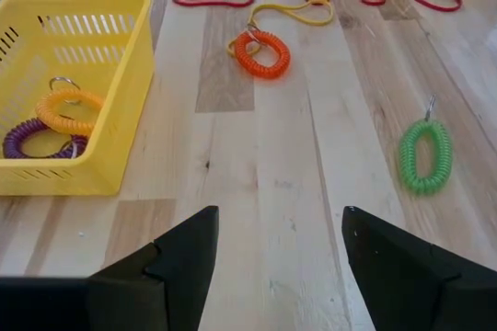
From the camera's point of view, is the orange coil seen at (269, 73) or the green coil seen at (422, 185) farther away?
The orange coil
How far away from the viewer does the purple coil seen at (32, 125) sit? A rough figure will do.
8 inches
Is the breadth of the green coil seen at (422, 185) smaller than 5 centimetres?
Yes
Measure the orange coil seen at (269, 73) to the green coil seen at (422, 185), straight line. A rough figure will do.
6 inches
